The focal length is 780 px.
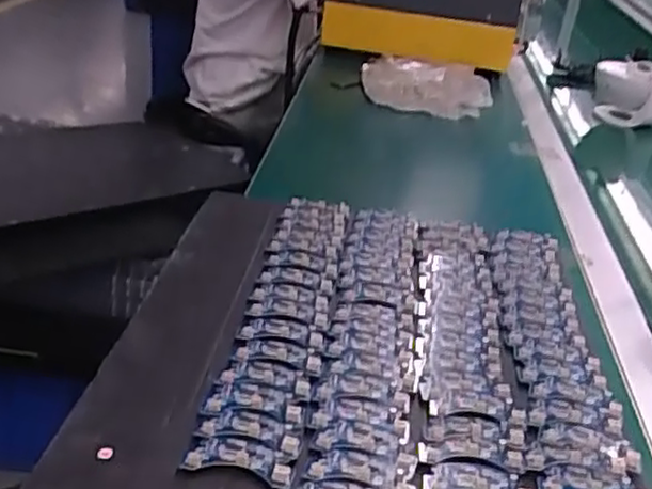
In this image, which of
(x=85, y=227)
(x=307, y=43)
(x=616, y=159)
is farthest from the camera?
(x=307, y=43)

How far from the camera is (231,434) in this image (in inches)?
18.74

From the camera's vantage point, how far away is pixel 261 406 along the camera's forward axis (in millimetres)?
503

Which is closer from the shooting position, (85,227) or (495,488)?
(495,488)

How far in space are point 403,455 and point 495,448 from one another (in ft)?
0.201

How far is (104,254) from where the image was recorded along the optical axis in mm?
1056

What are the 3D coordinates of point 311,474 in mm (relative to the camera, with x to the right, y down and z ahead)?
(-9, 133, 451)

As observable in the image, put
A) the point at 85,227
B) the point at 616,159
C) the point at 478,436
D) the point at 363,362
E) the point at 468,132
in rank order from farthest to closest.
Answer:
the point at 616,159
the point at 468,132
the point at 85,227
the point at 363,362
the point at 478,436

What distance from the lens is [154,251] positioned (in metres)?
1.066

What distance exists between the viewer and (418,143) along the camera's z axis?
1.206 metres

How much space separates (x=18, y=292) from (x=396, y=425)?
27.42 inches

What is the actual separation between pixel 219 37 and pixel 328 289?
50.05 inches

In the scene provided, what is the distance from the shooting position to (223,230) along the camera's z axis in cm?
72.8

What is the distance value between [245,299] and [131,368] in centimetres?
11.3

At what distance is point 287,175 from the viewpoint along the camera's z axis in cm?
128.0

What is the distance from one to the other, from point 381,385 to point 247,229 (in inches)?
9.51

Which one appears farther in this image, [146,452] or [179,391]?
[179,391]

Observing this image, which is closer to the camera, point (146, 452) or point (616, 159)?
point (146, 452)

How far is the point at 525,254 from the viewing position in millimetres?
750

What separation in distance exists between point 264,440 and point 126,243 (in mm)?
641

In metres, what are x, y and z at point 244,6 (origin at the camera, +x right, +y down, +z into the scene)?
(-0.191, -0.560, 1.845)

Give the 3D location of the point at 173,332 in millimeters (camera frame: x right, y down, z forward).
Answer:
(-111, 64, 573)

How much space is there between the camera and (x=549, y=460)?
1.584ft
